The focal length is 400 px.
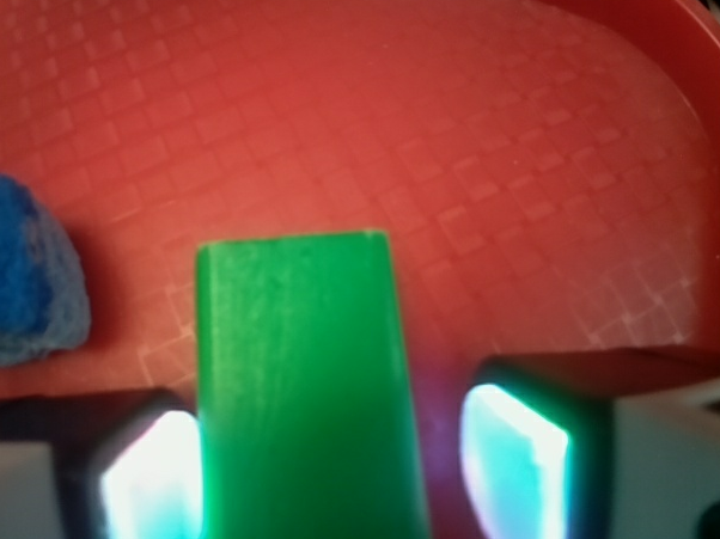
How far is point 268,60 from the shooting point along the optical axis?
0.086 meters

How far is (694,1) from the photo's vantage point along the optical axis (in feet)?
0.278

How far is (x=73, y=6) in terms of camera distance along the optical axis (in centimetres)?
8.6

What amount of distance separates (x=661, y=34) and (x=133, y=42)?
4.96 inches

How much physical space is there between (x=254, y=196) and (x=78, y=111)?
45mm

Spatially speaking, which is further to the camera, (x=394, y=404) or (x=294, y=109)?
(x=294, y=109)

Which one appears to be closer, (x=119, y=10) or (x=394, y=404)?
(x=394, y=404)

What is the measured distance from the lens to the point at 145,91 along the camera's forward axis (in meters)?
0.081

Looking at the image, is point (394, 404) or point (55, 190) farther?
point (55, 190)

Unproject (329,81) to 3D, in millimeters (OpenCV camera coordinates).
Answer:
(-7, -41, 86)

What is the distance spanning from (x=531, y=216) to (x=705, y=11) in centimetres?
7.0

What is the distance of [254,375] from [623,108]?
0.101 metres

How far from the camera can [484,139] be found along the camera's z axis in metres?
0.086

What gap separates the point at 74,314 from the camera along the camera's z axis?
6.0 centimetres

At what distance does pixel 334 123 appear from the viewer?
84 millimetres

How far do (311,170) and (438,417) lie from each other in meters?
0.054

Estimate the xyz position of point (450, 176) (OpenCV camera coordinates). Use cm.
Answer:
(1.9, -1.9, 8.3)

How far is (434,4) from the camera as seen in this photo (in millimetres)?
94

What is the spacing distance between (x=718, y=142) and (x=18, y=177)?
0.518 ft

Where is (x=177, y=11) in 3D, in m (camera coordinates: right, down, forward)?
(-0.043, -0.061, 0.087)

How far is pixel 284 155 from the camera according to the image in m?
0.081
